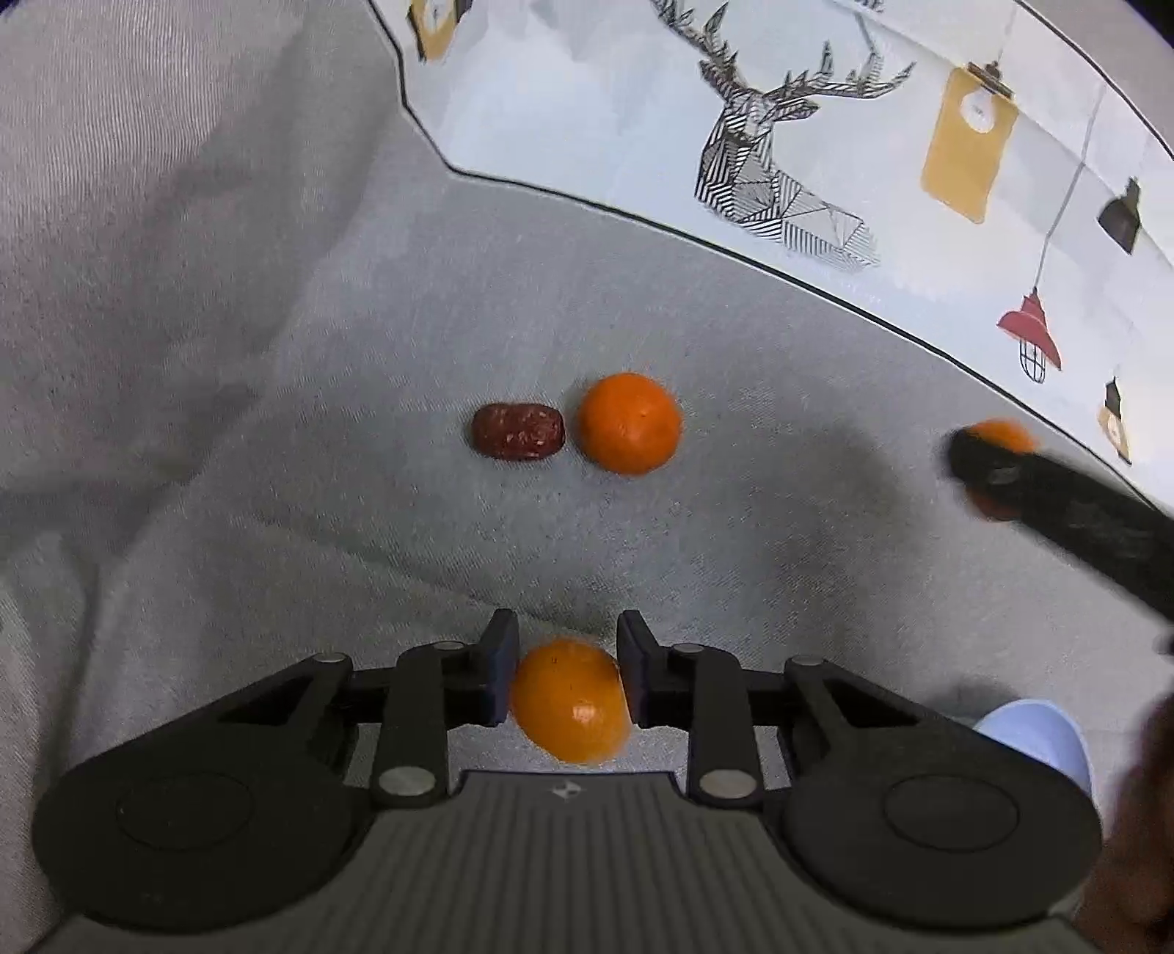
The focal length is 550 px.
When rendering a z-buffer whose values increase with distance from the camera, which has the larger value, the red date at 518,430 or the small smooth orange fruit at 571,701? the red date
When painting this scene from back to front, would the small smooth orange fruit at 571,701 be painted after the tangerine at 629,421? yes
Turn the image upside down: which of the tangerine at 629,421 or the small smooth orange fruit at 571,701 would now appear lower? the tangerine
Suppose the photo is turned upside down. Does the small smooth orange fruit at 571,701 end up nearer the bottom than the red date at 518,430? no
